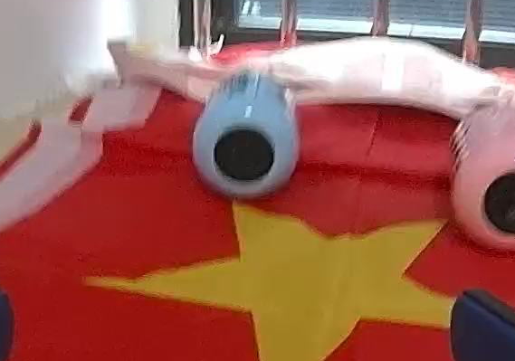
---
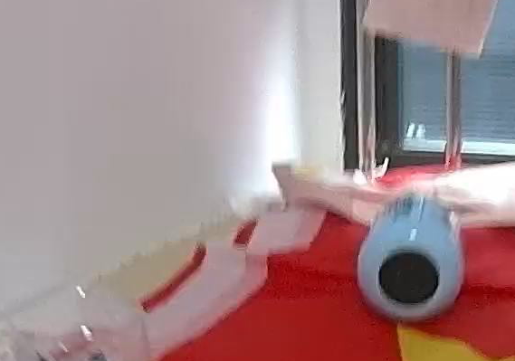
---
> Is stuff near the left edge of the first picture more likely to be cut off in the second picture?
No
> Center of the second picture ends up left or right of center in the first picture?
Left
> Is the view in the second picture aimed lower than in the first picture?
No
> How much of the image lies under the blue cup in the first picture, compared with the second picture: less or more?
More
